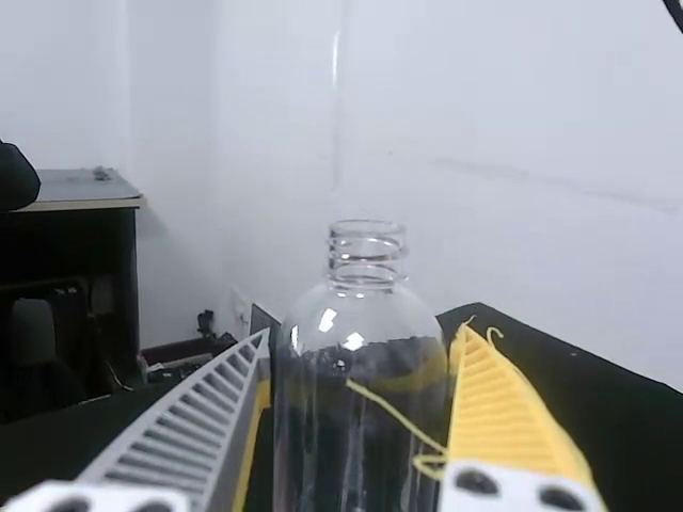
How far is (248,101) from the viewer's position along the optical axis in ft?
4.539

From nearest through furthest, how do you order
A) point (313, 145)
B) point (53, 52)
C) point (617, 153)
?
point (617, 153)
point (313, 145)
point (53, 52)

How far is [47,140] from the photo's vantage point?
1.605m

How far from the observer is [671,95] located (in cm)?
53.5

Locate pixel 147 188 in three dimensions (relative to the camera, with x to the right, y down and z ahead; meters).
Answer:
(-0.631, -0.215, 1.703)

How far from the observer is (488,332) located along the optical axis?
25.62 inches

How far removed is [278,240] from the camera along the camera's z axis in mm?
1386

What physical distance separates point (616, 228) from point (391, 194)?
1.378 feet

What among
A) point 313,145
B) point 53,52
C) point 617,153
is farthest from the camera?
point 53,52

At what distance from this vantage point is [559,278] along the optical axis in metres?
0.671

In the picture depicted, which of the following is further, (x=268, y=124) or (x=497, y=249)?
(x=268, y=124)

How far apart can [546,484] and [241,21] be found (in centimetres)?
145.4

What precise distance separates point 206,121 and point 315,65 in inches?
26.72

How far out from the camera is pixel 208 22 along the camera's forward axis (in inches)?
60.55

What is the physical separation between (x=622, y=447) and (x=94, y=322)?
1.698m

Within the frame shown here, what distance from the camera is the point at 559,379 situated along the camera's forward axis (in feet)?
1.857

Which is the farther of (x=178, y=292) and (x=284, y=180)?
(x=178, y=292)

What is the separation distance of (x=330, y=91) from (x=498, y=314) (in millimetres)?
622

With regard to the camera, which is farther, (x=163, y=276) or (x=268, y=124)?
(x=163, y=276)

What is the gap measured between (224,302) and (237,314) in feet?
0.285

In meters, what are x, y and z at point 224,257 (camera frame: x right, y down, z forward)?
(-0.374, 0.029, 1.753)

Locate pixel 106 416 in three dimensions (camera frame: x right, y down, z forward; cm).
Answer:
(-22.5, 16.9, 49.4)

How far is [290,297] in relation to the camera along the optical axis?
1416 mm
